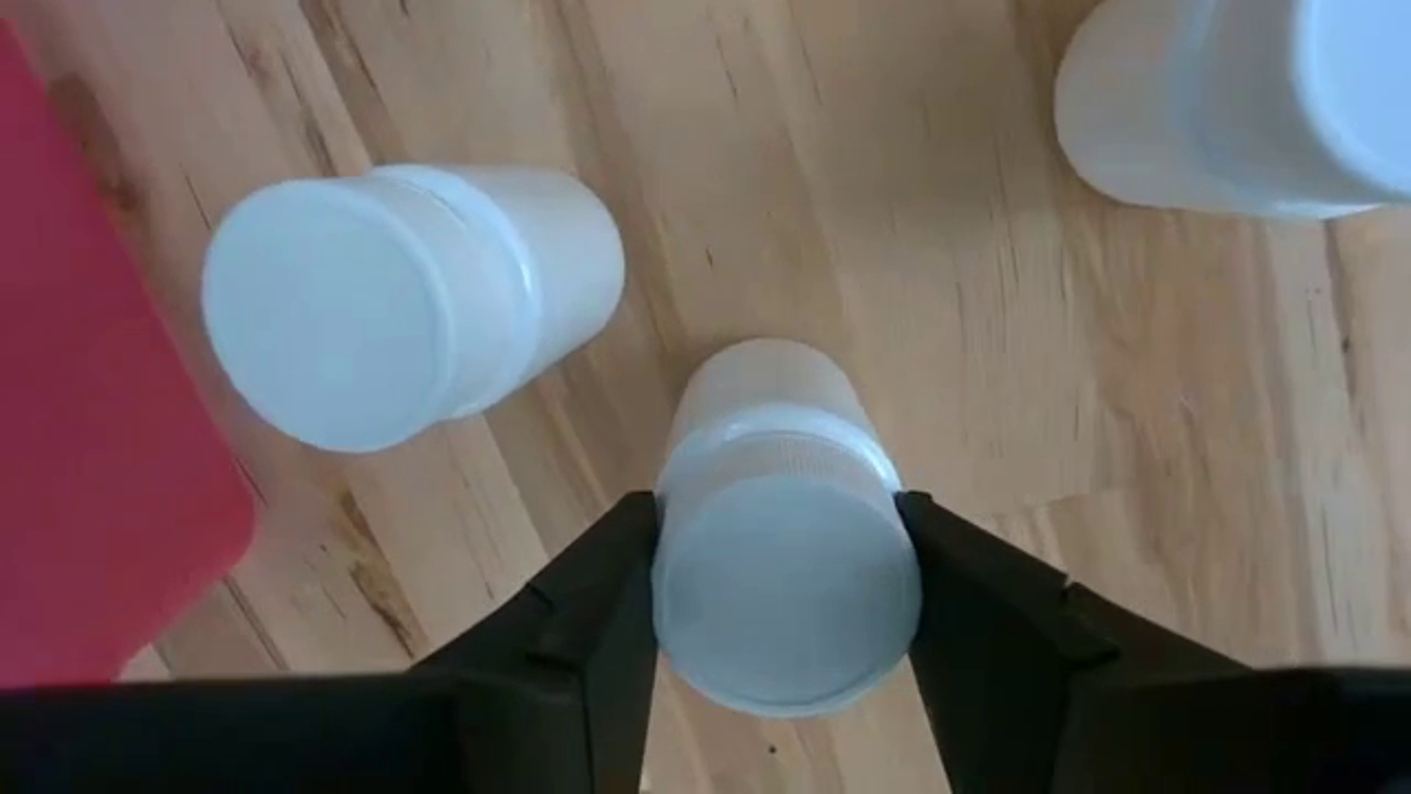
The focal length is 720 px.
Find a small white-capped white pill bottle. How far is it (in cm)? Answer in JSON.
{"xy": [785, 530], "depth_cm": 8.7}
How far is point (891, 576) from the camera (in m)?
0.088
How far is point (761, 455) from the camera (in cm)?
9.3
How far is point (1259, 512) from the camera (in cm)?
14.9
